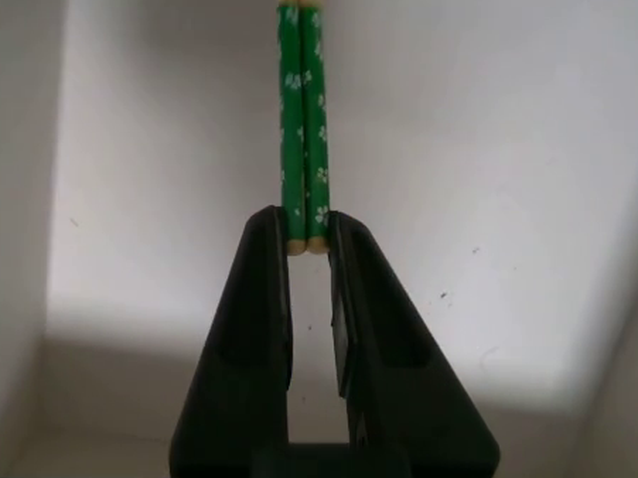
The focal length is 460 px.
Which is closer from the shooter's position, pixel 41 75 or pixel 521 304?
pixel 41 75

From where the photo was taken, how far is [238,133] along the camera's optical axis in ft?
0.770

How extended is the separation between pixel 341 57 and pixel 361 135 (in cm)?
4.0

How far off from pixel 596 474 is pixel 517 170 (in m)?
0.185

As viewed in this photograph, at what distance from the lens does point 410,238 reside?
0.859 feet

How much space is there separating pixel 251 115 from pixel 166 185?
0.058 metres

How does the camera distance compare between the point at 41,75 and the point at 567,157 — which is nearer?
the point at 41,75

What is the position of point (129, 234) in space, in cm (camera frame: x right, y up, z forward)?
(-10.2, 0.3, 24.0)

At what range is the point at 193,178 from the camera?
23.8 centimetres

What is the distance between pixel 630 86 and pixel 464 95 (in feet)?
0.282

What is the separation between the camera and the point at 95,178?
8.94 inches

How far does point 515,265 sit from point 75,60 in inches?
10.04

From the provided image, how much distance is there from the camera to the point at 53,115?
20.8cm

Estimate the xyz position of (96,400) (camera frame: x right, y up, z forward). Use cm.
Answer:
(-12.9, -9.4, 25.7)

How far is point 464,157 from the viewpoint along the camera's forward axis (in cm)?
25.6

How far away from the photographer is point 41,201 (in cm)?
21.3

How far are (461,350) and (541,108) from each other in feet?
0.459

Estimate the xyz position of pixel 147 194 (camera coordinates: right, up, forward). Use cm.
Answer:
(-9.0, 2.4, 23.6)

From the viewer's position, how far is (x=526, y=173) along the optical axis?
263mm

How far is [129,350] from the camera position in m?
0.256
